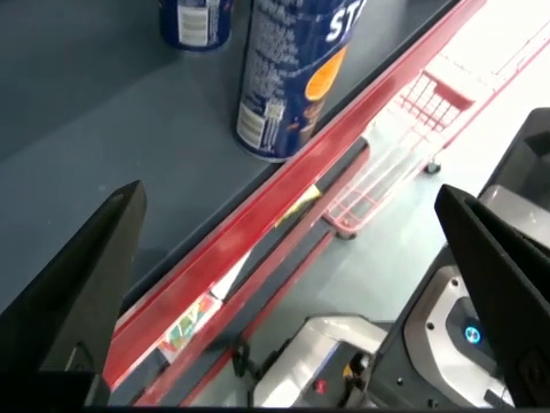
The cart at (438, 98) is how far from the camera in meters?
About 0.782 m from the camera.
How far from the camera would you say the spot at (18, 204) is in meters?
0.252 m from the camera.
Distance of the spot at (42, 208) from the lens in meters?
About 0.254 m from the camera.
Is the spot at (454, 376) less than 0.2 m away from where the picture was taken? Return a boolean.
false
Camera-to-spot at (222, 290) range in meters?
It's about 0.663 m away.
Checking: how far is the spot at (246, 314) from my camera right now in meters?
About 1.094 m.
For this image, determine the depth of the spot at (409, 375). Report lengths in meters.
The depth is 0.365 m.
